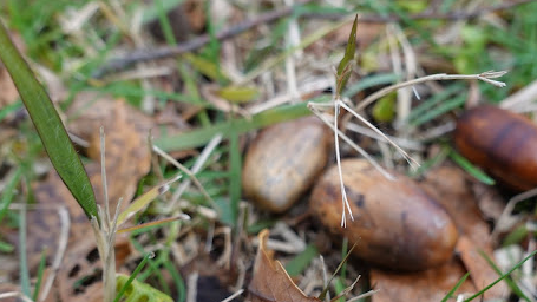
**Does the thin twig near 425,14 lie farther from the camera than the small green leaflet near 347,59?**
yes

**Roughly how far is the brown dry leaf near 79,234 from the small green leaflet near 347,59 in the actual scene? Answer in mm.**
Around 67 millimeters.

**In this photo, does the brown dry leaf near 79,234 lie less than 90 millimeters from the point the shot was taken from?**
no

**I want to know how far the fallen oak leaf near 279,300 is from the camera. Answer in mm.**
112 millimeters from the camera.

